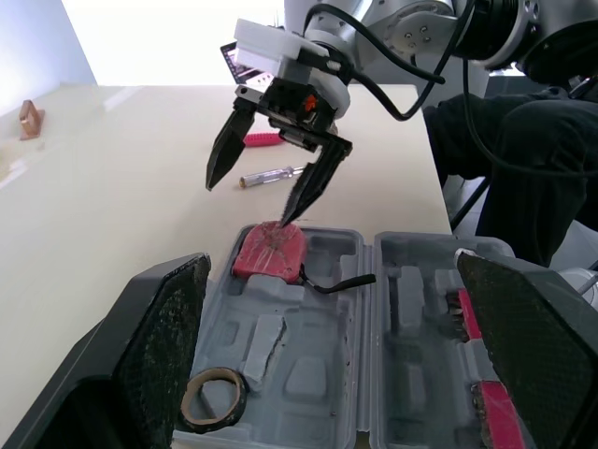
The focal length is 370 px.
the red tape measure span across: 0.057 metres.
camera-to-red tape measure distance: 0.325 metres.
